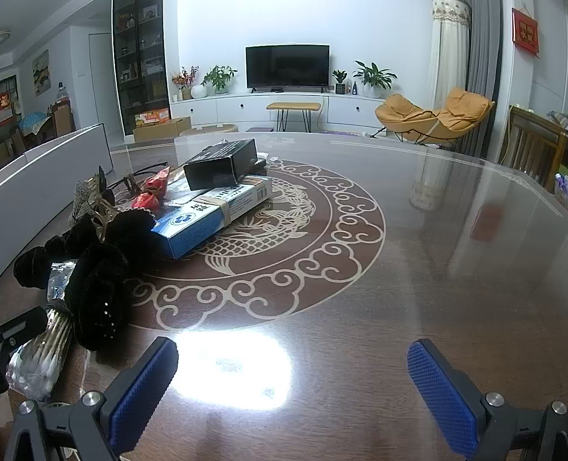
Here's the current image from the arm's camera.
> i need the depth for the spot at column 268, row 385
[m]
0.122
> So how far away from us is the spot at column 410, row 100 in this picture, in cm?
251.6
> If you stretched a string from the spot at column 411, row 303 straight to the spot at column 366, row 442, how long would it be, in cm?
9.8
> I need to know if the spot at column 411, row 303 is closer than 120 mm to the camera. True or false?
False.
